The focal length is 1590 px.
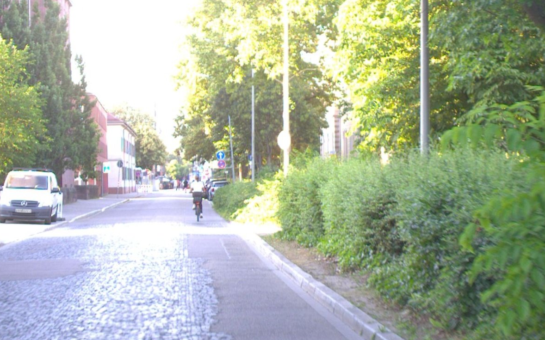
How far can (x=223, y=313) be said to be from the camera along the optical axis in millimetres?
19676

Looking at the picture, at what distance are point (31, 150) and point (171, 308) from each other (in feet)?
131

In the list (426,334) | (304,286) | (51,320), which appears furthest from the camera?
(304,286)

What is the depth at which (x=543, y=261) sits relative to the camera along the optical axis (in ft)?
30.2

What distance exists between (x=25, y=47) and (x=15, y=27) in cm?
135

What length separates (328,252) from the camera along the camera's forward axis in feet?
107

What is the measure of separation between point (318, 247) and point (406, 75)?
795 centimetres

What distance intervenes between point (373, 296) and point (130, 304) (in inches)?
129

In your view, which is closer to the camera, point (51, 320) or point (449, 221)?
point (449, 221)

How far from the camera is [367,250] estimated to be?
25.3m

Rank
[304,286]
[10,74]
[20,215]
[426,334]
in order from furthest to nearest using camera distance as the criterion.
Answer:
1. [10,74]
2. [20,215]
3. [304,286]
4. [426,334]

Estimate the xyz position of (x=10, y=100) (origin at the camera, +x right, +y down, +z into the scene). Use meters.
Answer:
(-9.82, -2.61, 59.13)

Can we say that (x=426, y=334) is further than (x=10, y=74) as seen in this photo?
No

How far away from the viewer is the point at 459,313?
44.5 feet

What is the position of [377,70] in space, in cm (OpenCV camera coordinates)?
(277, -260, 4184)

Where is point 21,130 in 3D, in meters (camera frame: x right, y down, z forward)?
(-9.41, -1.50, 59.20)

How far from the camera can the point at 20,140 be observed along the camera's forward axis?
5909cm

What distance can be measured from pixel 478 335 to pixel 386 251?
33.5 feet

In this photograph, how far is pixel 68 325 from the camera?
693 inches

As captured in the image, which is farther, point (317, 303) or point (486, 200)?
point (317, 303)

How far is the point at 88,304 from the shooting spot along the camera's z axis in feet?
68.9

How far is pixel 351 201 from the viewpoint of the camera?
28.9 m

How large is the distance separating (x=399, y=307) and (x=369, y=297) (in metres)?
2.50
